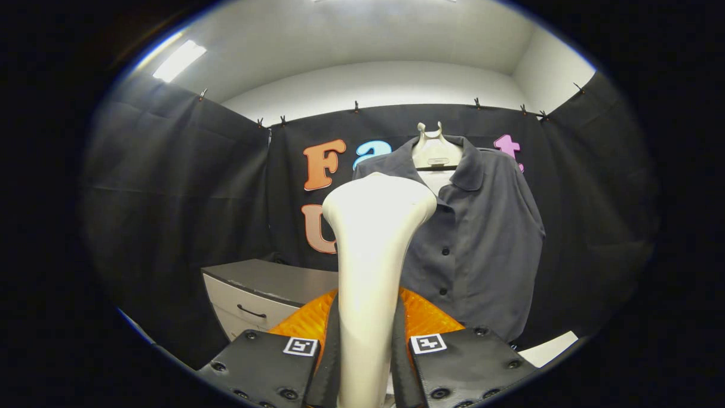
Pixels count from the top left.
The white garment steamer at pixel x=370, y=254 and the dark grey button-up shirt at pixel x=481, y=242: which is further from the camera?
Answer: the dark grey button-up shirt
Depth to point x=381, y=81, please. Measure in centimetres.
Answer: 163.0cm
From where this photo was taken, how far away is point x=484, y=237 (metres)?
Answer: 0.336m
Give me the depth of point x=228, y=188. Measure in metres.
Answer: 0.948m
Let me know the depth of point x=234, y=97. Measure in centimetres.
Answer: 214.0cm
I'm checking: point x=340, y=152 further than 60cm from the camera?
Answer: yes
